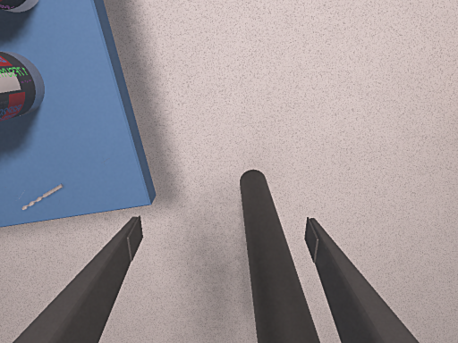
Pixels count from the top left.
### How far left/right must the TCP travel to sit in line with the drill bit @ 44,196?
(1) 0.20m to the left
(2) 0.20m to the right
1

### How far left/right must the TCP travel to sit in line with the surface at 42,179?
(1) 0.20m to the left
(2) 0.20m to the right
1

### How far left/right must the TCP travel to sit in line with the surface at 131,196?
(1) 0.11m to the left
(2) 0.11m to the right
1

